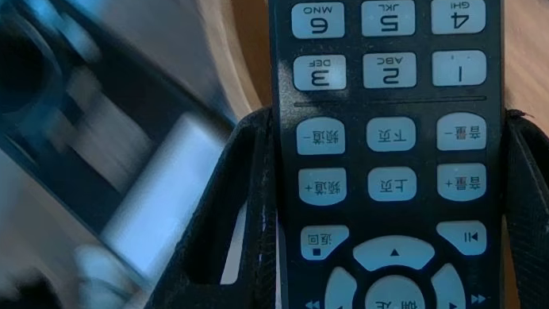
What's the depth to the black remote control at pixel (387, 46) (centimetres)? 9.7
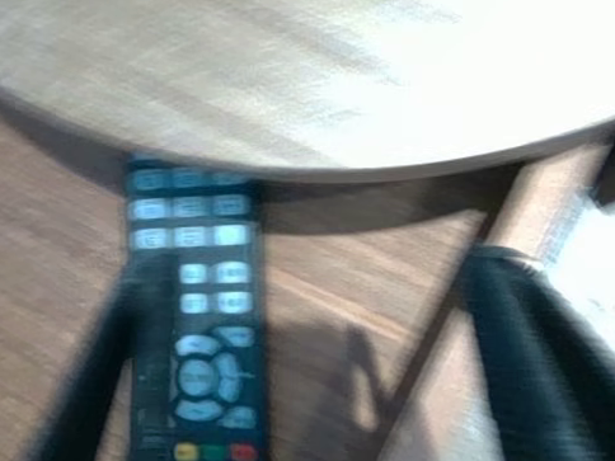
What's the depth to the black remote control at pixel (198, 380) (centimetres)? 30.0
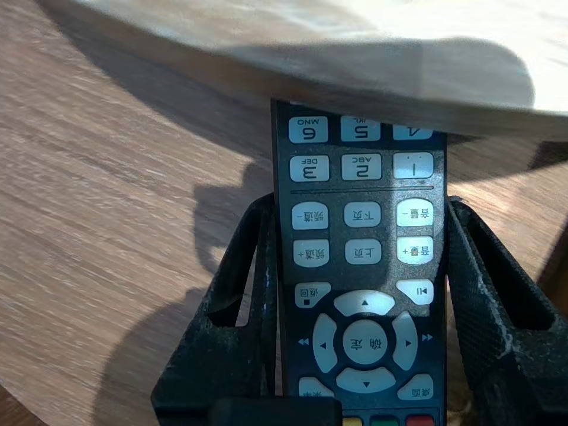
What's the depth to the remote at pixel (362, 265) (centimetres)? 8.9
